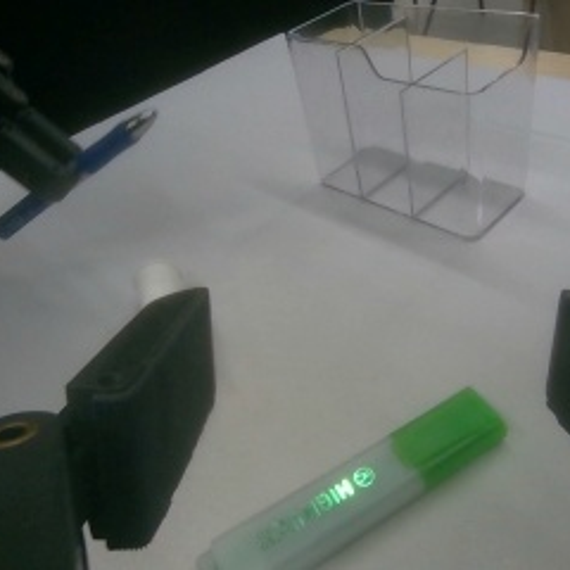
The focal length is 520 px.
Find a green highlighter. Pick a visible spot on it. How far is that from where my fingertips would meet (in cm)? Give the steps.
Where the fingertips would meet: pixel (375, 315), depth ≈ 11.2 cm
Green highlighter: pixel (340, 504), depth ≈ 17.9 cm
Ahead = object depth - fingertip depth = 17.9 - 11.2 = 6.7 cm
Right of the fingertips ≈ -0.7 cm
Down from the fingertips ≈ 7.0 cm
Total distance = √(ahead² + right² + down²) = √(6.7² + (-0.7)² + 7.0²) = 9.7 cm
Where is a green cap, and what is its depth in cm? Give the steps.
Location: (459, 431)
Edges: (406, 464), (491, 408)
Size in pixels = √((491 - 406)² + (464 - 408)²) = 102 px
Real size ≈ 4.0 cm
Depth = focal length · real size / size in pixels = 520 · 4.0 / 102 = 20.4 cm
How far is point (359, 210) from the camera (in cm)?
33.2
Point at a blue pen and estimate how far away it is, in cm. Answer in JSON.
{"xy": [129, 129], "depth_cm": 25.1}
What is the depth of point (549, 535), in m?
0.174
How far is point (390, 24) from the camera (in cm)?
29.9
